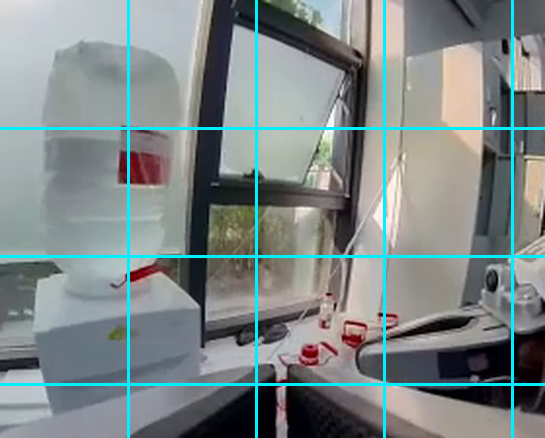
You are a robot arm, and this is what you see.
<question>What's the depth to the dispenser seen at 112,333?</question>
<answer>0.46 m</answer>
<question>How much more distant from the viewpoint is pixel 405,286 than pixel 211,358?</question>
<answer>0.28 m</answer>
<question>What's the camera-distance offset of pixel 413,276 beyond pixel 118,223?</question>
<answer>0.90 m</answer>
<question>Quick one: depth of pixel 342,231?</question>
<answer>1.75 m</answer>
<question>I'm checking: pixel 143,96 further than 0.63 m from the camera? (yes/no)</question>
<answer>no</answer>
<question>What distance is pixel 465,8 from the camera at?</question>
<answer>1.84 m</answer>
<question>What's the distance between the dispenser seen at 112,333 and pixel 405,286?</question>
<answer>1.37 m</answer>
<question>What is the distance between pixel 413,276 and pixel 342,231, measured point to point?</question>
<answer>0.51 m</answer>
